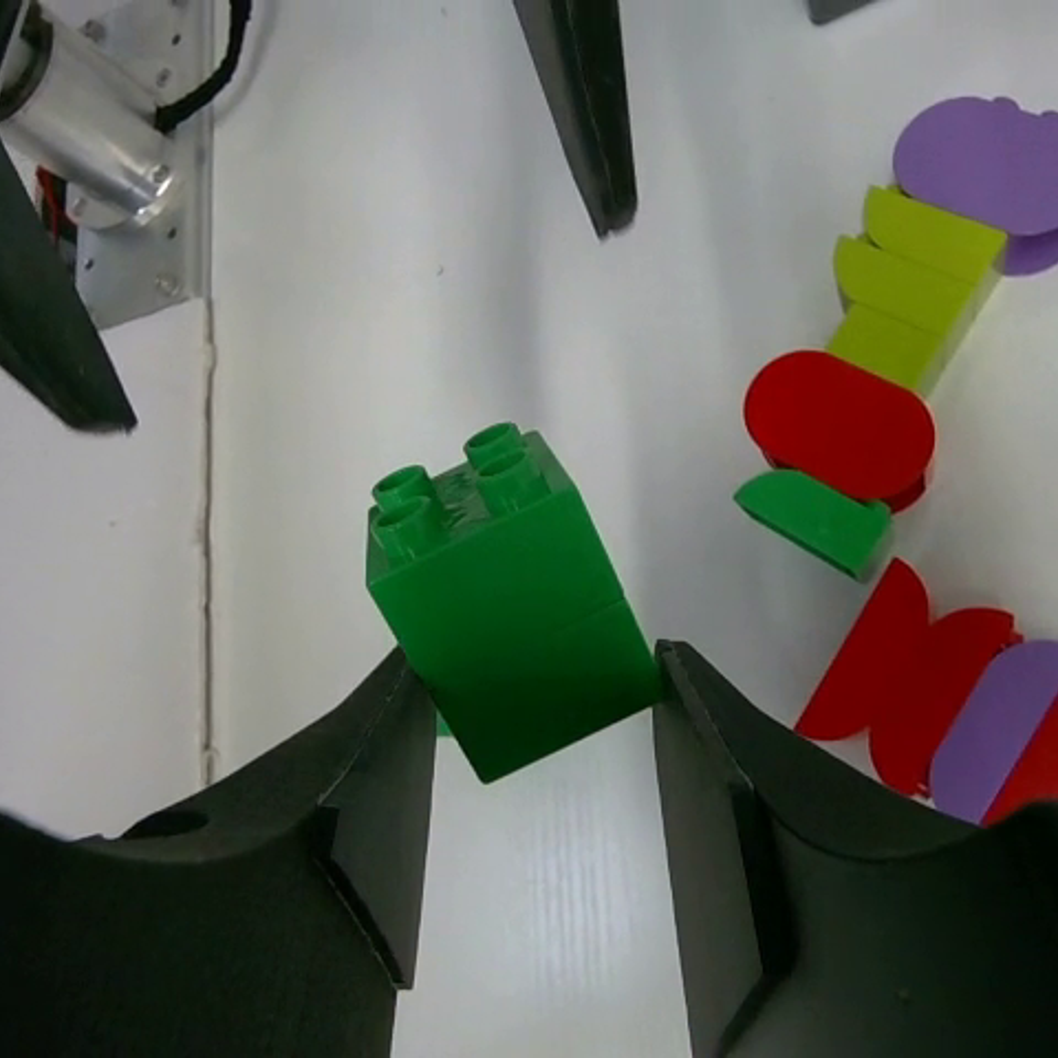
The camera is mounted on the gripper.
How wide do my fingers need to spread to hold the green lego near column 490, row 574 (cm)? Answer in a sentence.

The green lego near column 490, row 574 has a width of 3.1 centimeters.

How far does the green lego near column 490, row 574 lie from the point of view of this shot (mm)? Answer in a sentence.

In this image, the depth of the green lego near column 490, row 574 is roughly 120 millimeters.

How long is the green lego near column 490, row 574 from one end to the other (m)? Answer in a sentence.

The maximum extent of the green lego near column 490, row 574 is roughly 0.046 meters.

